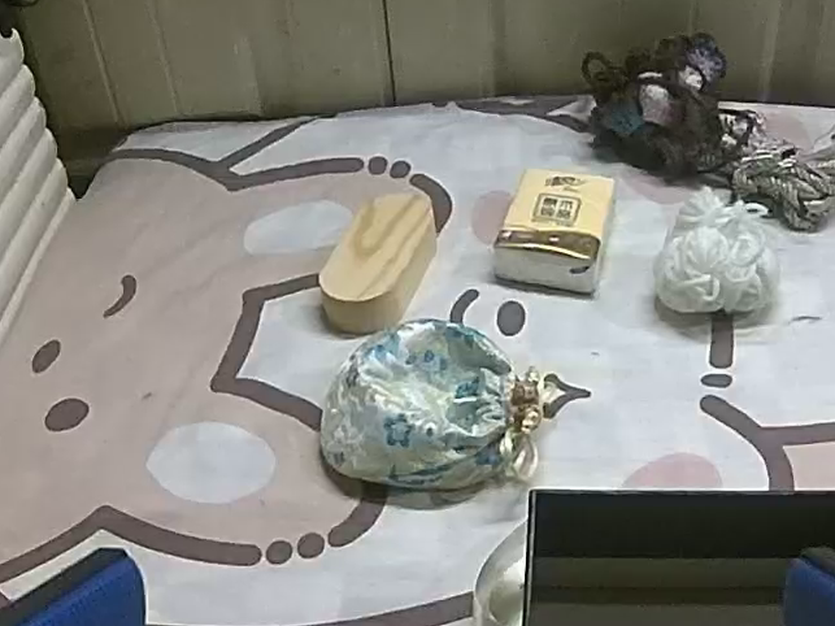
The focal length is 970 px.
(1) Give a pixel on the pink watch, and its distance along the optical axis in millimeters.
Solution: I can't see the pink watch here.
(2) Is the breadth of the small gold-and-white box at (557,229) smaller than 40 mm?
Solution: No.
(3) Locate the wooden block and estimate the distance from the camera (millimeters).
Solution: (379,261), 530 mm
